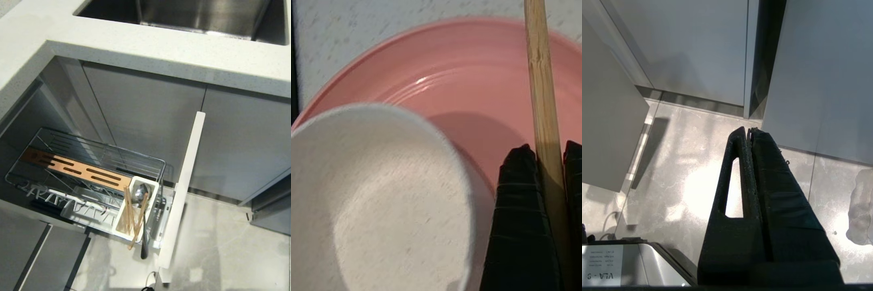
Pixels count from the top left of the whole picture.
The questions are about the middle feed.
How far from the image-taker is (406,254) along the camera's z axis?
219mm

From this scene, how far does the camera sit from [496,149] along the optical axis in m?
0.22

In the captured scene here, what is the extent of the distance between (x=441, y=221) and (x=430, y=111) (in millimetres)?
63

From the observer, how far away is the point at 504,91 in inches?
8.89

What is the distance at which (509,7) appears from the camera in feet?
0.81

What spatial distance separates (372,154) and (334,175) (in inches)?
0.86

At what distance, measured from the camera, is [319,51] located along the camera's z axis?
11.92 inches

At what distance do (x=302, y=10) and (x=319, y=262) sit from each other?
180mm

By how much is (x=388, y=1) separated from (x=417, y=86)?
7.4 cm

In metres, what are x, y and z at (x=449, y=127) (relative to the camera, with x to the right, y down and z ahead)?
(0.008, -0.009, 0.235)

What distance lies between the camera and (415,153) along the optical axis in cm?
22.5

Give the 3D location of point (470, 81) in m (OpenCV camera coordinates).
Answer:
(0.019, -0.034, 0.237)

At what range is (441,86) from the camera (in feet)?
0.80

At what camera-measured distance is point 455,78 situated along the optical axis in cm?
24.1
